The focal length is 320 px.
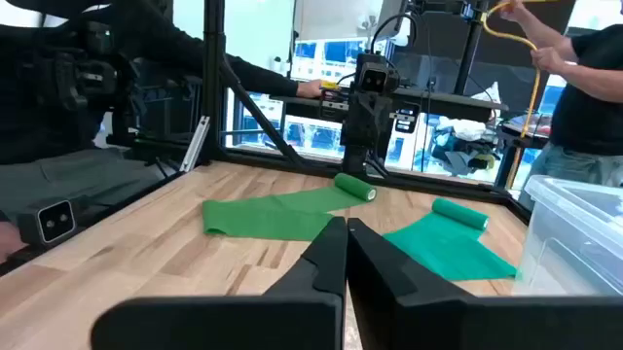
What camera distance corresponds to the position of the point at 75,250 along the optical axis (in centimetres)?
38.4

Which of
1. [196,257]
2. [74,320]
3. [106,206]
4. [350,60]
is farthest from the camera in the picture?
[350,60]

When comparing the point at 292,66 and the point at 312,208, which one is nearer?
the point at 312,208

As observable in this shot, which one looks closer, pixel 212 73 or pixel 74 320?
pixel 74 320

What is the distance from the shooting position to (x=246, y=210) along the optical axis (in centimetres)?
53.8

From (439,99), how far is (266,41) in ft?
5.546

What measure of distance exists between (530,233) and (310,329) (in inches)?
17.00

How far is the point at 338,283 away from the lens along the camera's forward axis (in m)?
0.063

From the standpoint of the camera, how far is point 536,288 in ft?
1.171

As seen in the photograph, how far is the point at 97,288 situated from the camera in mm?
329

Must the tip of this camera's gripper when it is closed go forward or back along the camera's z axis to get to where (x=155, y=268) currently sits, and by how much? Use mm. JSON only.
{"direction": "forward", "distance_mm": 261}

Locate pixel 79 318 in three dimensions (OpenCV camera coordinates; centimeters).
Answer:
(-22.2, 13.3, 29.1)

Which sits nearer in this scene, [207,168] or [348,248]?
[348,248]

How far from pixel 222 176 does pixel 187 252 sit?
0.293 metres

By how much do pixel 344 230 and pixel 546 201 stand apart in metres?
0.340

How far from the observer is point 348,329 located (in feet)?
1.042

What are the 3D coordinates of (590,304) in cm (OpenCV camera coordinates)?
(3.1, 1.5, 3.5)

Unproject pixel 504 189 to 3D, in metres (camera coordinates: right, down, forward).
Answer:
(0.472, 0.034, 0.793)

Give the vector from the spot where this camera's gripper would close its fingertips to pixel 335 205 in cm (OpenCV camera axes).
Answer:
(2.3, 3.9, 49.6)

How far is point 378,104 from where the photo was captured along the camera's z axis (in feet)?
1.904

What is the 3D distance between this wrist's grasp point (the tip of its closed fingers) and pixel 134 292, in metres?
0.319

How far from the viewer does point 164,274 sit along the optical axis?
36.3 centimetres

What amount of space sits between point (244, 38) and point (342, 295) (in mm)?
2624

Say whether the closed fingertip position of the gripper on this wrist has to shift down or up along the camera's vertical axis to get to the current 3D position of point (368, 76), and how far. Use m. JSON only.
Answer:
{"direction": "up", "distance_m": 0.205}

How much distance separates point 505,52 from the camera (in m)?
2.252

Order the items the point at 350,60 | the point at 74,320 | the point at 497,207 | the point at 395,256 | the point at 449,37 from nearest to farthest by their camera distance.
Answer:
the point at 395,256, the point at 74,320, the point at 497,207, the point at 449,37, the point at 350,60
